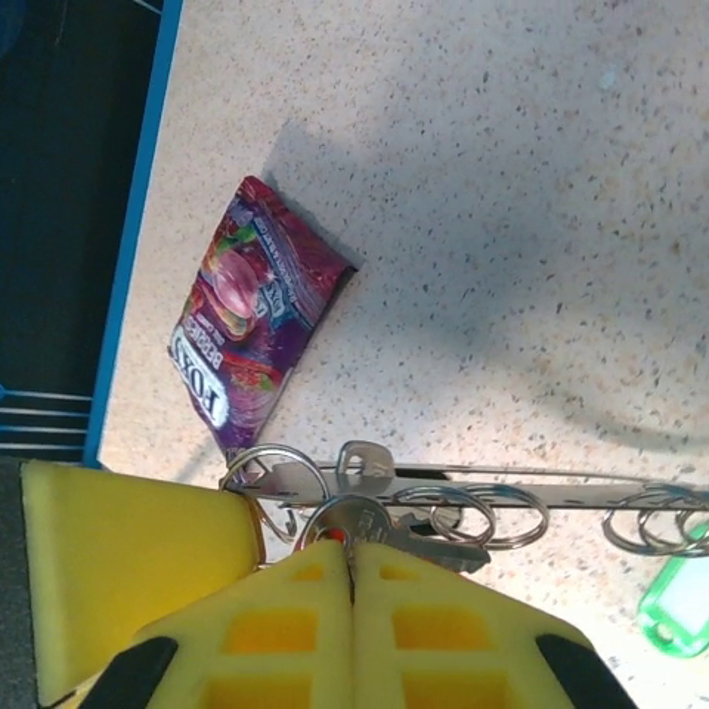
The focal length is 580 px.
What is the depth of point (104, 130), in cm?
60.8
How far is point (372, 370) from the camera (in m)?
0.310
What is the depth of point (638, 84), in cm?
22.4
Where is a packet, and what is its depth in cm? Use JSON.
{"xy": [266, 284], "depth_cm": 35.1}
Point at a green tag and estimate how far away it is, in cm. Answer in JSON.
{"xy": [693, 597], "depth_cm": 18.7}
